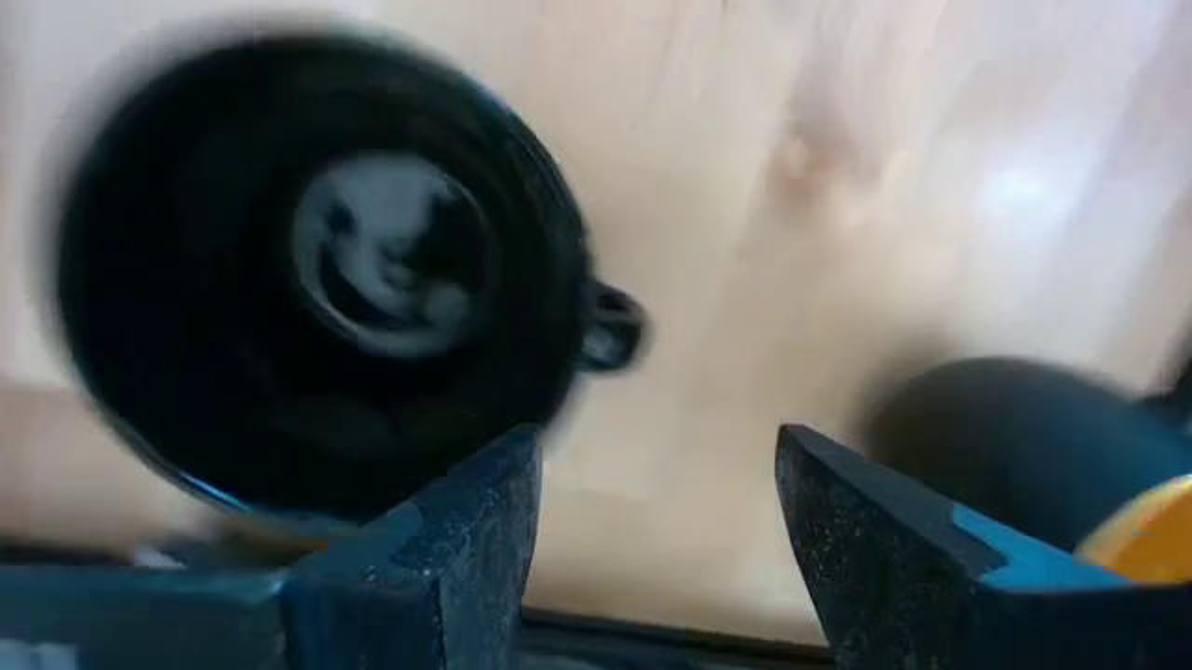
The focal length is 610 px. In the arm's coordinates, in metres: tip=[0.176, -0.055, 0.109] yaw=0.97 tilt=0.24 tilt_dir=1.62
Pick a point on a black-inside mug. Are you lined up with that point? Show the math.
Black-inside mug: pixel (319, 280)
Spot straight below the gripper: (567, 326)
Offset right in the picture ≈ -0.084 m
Offset up in the picture ≈ 0.021 m
Picture right, in the arm's axes = (cos(yaw), sin(yaw)) = (cos(0.97), sin(0.97)) = (0.565, 0.825)
Picture up, in the arm's axes = (-sin(yaw), cos(yaw)) = (-0.825, 0.565)
Move = offset right × picture right + offset up × picture up = -0.084 × (0.565, 0.825) + 0.021 × (-0.825, 0.565) = (-0.065, -0.057) m
Target = tip + move = (0.176, -0.055) + (-0.065, -0.057) = (0.111, -0.112) m
Length of the move = √((-0.065)² + (-0.057)²) = 0.086 m
Lined up (within 0.02 m)? 0.086 ≥ 0.02, so no
